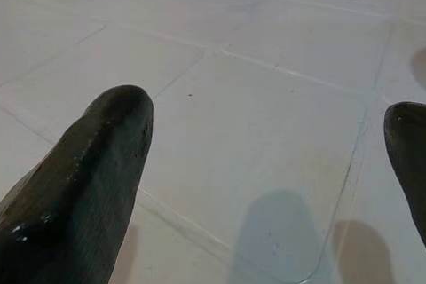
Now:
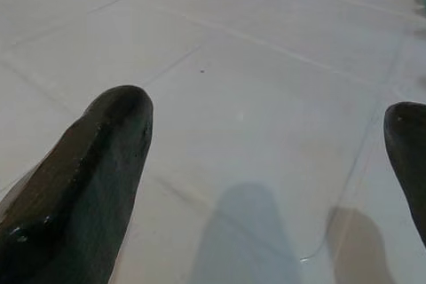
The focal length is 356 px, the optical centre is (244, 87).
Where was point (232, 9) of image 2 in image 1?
[218, 26]
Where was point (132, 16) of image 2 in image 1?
[120, 42]
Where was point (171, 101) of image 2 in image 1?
[163, 127]
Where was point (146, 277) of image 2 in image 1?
out of view
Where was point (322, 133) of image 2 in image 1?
[313, 147]
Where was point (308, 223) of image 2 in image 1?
[304, 241]
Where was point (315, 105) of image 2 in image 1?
[305, 118]
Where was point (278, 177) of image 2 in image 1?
[272, 196]
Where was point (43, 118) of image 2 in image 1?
[37, 156]
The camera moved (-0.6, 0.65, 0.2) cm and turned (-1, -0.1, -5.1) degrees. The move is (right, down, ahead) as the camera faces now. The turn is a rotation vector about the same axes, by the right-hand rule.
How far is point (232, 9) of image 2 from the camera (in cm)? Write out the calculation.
Match in image 1: (218, 26)
Lens distortion: small
With the camera's turn undone = (218, 26) rotated by (1, 0.1, 5.1) degrees = (224, 18)
Disparity in y = 18 − 9 = 9 px, too small to triangulate
Estimated depth ≈ 28.5 cm
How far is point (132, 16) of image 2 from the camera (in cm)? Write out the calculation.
Match in image 1: (120, 42)
Lens distortion: small
With the camera's turn undone = (120, 42) rotated by (1, 0.1, 5.1) degrees = (125, 25)
Disparity in y = 25 − 16 = 9 px, too small to triangulate
Estimated depth ≈ 27.4 cm
